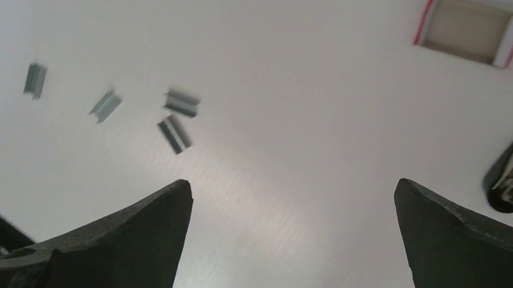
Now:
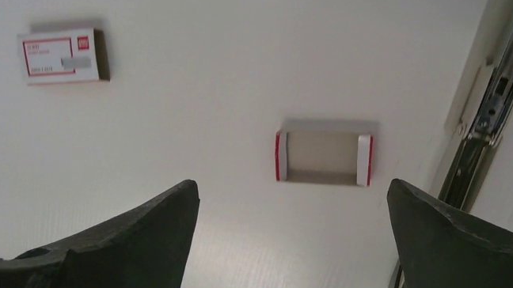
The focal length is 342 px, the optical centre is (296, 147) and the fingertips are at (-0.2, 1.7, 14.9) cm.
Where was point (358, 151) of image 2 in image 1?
[506, 32]
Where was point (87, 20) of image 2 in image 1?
out of view
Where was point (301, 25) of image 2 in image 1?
out of view
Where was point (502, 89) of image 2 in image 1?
out of view
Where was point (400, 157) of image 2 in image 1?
out of view
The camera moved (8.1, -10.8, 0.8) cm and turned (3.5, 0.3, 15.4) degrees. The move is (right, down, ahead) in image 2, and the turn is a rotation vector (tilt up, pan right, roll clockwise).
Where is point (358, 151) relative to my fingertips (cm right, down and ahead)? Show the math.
In image 1: (506, 32)
Lens distortion: small
Without the rotation = (506, 32) rotated by (-3.5, -0.3, -15.4) degrees = (465, 5)
Shift in y = 5 - 151 = -146 px
Pixels from centre = 5 - 147 = -142 px
Depth = (focal length · move down - pixels from centre · move ahead) / shift = (342 · (-10.8) - (-142) · 0.8) / (-146) = (-3693.6 - (-113.6)) / (-146) = -3580 / (-146) = 24.5 cm
Right of the camera = (x - centre x) · depth / focal length = (358 - 296) · 24.5 / 342 = 4.4 cm
Down from the camera = (y - centre y) · depth / focal length = (151 - 147) · 24.5 / 342 = 0.3 cm
Offset = (right, down, depth) - fingertips = (4.4, 0.3, 24.5) - (-0.2, 1.7, 14.9) = (4.6, -1.4, 9.6) cm
Between the fingers? no
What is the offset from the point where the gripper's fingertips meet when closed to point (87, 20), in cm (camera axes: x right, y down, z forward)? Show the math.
In image 1: out of view, so can't triangulate
Estimated depth ≈ 26.1 cm
Right of the camera ≈ -16.2 cm
Down from the camera ≈ -9.8 cm
Offset = (right, down, depth) - fingertips = (-16.2, -9.8, 26.1) - (-0.2, 1.7, 14.9) = (-16.0, -11.5, 11.2) cm
Between the fingers? no
